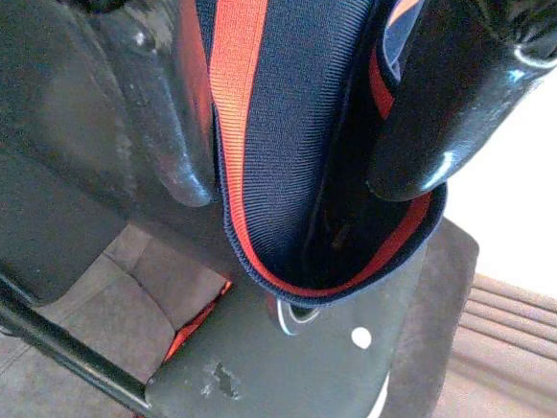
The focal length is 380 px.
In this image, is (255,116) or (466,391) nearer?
(255,116)

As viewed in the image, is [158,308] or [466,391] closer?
[158,308]

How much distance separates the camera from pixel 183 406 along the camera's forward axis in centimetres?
27.2

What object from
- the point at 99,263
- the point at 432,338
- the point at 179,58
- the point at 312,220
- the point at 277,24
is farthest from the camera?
the point at 432,338

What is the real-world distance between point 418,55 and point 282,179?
2.55 inches

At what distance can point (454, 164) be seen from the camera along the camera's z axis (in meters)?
0.079

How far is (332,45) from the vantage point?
11.5 cm

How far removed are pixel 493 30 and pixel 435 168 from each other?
0.030m

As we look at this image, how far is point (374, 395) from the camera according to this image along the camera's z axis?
0.350m

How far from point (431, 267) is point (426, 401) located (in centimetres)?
24.3

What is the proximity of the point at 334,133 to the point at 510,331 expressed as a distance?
0.981 metres

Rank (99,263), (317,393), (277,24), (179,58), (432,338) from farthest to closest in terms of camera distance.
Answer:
1. (432,338)
2. (99,263)
3. (317,393)
4. (277,24)
5. (179,58)

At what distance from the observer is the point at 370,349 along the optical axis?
0.366 m

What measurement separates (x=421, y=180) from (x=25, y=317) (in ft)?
0.889

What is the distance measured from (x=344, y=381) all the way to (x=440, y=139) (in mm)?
314

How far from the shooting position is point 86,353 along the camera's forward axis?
25.6cm

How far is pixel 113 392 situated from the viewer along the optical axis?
10.06 inches

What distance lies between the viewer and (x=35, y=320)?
253mm

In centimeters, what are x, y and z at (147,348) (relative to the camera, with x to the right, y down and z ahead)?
(-18.6, 19.7, 53.8)

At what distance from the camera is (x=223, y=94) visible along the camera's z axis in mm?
105

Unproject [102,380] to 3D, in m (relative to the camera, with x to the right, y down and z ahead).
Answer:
(-0.118, 0.115, 0.253)

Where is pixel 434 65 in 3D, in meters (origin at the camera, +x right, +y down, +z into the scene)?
(0.026, -0.024, 0.064)

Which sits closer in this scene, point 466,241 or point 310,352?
point 310,352
